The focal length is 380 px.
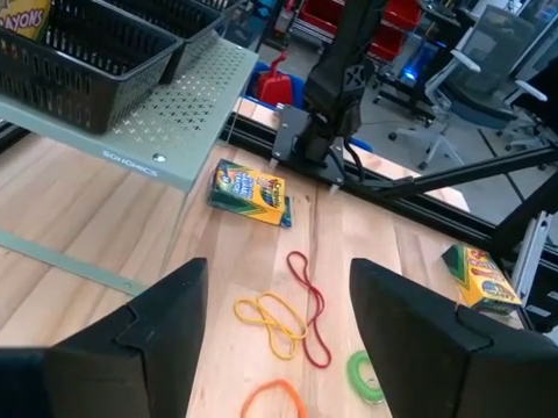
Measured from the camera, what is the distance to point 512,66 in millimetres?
3127

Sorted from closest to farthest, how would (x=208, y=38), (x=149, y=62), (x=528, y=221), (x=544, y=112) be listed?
1. (x=149, y=62)
2. (x=208, y=38)
3. (x=528, y=221)
4. (x=544, y=112)

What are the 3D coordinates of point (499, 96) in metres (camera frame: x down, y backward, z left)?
(-0.893, -3.144, -1.746)

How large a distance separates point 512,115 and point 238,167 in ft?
9.847

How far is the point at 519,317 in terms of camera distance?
1.884 feet

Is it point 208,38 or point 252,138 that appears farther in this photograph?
point 252,138

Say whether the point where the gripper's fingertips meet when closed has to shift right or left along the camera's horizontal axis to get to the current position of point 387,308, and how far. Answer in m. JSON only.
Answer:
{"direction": "right", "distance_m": 0.023}

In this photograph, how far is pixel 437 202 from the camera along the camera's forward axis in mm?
697

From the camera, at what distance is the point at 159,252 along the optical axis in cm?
39.3

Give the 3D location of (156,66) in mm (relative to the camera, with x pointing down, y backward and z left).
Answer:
(-104, -269, 90)

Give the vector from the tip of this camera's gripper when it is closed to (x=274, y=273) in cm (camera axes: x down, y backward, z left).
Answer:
(5.5, -32.9, 0.6)

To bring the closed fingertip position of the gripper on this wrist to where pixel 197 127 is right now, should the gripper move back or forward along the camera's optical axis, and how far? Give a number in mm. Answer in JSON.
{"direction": "forward", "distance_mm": 206}

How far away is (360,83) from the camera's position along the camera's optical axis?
1.779 feet

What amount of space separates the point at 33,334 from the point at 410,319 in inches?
12.35

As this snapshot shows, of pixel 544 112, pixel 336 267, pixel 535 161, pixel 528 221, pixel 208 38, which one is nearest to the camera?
pixel 208 38

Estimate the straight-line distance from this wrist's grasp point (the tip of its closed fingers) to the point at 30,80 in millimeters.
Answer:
219

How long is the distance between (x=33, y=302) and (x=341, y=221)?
0.409m

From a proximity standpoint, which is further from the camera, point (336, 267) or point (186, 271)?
point (336, 267)

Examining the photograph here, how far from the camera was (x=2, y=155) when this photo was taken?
15.72 inches

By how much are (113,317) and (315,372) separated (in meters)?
0.335

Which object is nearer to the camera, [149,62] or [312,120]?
[149,62]

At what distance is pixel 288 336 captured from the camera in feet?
1.257

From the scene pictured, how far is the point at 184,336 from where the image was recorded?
80 millimetres

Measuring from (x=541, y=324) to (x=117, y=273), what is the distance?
769mm

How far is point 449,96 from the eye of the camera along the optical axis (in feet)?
9.571

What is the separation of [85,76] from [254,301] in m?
0.270

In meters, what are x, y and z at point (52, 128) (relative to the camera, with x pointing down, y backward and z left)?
(-0.055, -0.244, 0.155)
